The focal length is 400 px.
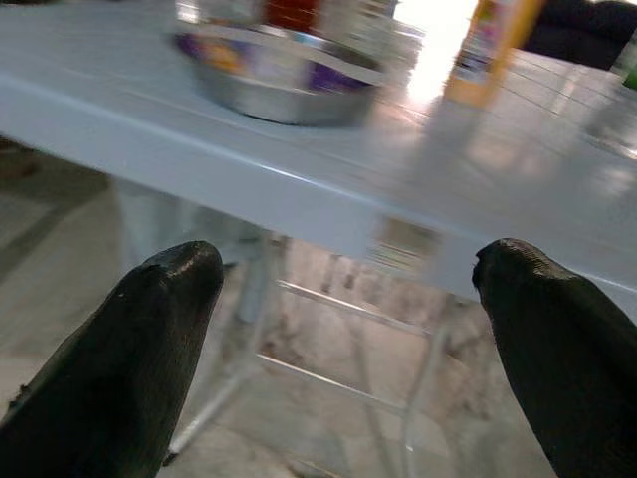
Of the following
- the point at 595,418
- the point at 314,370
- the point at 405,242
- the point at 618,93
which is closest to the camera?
the point at 595,418

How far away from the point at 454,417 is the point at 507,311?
957 millimetres

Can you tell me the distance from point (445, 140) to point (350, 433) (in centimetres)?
74.7

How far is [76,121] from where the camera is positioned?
23.9 centimetres

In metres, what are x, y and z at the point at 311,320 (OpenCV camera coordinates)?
(-0.016, 0.224, 1.050)

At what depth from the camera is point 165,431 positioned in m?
0.073

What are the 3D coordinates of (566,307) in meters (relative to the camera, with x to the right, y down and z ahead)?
(0.043, 0.013, 0.069)

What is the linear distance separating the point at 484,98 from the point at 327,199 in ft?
0.858

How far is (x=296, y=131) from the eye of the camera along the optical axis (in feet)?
0.823

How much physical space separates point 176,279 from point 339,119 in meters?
0.224

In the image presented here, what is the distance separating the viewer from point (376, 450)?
84.3cm

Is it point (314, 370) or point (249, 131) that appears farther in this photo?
point (314, 370)

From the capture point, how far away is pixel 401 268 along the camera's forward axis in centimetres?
22.7

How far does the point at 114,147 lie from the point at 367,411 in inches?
32.91

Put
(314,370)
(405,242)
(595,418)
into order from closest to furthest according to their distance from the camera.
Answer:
1. (595,418)
2. (405,242)
3. (314,370)

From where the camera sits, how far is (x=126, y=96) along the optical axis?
0.242 meters

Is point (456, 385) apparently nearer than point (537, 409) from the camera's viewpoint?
No

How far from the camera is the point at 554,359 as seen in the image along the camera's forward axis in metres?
0.070

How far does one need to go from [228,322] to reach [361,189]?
867 millimetres

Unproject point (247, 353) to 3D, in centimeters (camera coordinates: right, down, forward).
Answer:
(-16.3, 27.7, 93.5)

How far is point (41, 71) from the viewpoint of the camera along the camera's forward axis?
0.815 ft

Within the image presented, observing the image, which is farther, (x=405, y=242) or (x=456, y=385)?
(x=456, y=385)

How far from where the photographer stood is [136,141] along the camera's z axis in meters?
0.234
